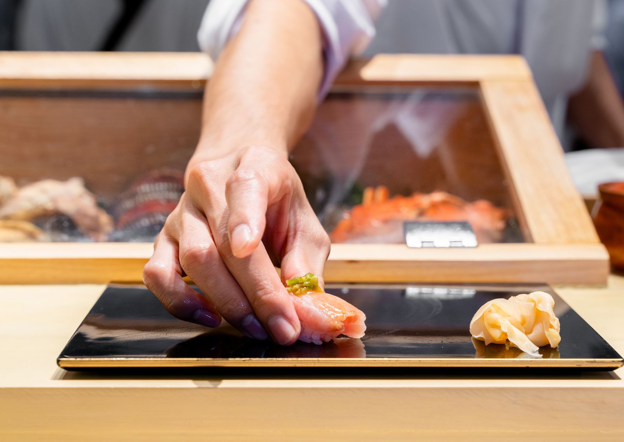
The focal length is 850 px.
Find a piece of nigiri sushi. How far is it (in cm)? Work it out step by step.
Location: (323, 312)
Opposite edges: (285, 282), (360, 337)
Apparent span = sqrt((360 - 285)^2 + (337 - 282)^2) = 93 px
Actual span ≈ 5.0 cm
Depth = focal length * actual span / apparent span = 850 * 5.0 / 93 = 45.7 cm
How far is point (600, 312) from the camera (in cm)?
54.3
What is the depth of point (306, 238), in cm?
50.7
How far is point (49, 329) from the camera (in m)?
0.506
